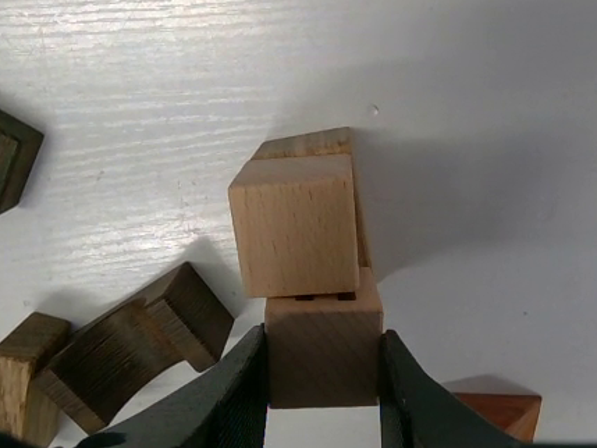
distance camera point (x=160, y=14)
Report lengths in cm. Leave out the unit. 17.8
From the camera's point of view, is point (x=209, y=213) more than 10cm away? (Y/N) Y
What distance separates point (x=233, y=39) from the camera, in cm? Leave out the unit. 17.8
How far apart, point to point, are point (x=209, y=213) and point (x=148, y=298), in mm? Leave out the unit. 36
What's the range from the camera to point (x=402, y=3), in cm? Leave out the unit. 17.1
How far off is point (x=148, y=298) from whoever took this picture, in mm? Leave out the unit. 185
